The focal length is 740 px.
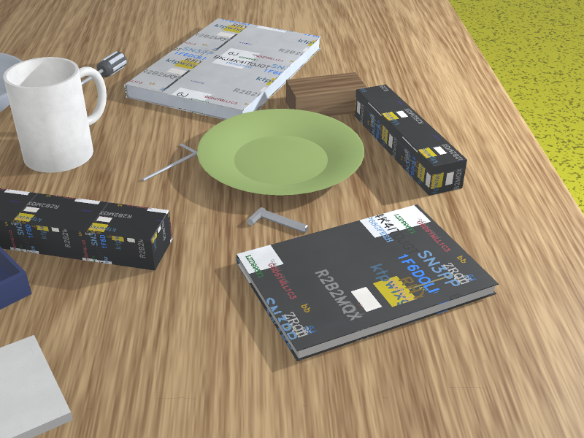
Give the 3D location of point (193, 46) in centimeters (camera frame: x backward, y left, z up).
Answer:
(-102.8, 13.8, 24.1)

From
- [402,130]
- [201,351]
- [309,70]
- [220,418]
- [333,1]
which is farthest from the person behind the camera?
[333,1]

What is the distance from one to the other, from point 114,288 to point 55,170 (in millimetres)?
213

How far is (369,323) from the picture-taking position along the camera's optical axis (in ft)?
1.959

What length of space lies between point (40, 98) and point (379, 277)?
0.388 m

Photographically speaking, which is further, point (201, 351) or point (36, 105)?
point (36, 105)

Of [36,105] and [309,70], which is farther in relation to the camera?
[309,70]

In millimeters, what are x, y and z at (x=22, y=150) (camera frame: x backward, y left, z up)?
(-801, 293, 74)

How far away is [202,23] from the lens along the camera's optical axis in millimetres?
1145

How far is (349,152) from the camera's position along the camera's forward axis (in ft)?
2.660

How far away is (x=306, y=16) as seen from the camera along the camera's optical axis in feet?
3.844

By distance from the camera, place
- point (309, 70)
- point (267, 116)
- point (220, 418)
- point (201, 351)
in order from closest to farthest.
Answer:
point (220, 418) → point (201, 351) → point (267, 116) → point (309, 70)

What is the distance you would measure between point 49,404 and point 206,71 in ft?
1.777

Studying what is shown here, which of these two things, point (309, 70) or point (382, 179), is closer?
point (382, 179)

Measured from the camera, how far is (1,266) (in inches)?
26.23

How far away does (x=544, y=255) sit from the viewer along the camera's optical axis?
68.9 cm

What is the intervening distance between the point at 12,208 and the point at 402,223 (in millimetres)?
367

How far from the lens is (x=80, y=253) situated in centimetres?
67.4

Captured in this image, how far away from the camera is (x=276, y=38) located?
105.2cm

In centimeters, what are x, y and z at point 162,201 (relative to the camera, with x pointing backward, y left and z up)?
(-75.6, 13.3, 1.8)

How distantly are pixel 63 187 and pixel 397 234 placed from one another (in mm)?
353

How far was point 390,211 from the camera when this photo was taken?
744 millimetres

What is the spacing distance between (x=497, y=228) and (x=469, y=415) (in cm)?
23.9
